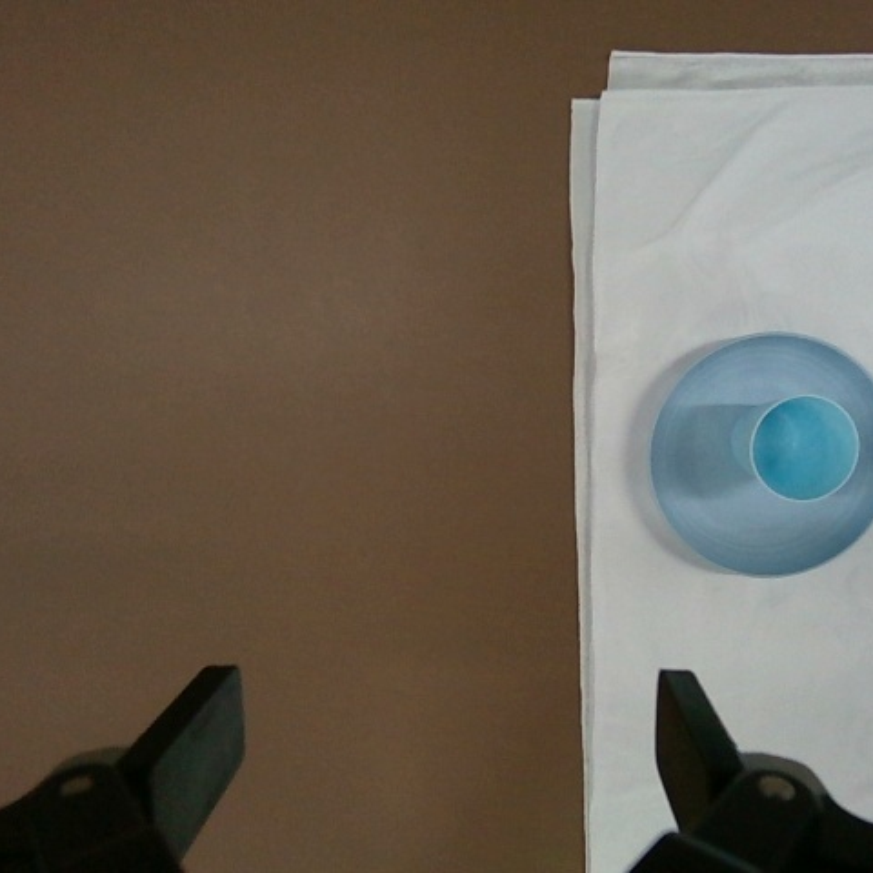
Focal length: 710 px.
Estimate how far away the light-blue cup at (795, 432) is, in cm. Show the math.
True size ≈ 7.5 cm
Opposite edges: (795, 397), (795, 499)
Size in pixels = 499 - 397 = 102 px
Depth = focal length × true size / size in pixels = 710 × 7.5 / 102 = 52.2 cm
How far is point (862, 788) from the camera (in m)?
0.611
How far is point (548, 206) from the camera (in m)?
0.570
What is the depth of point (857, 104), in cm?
55.2
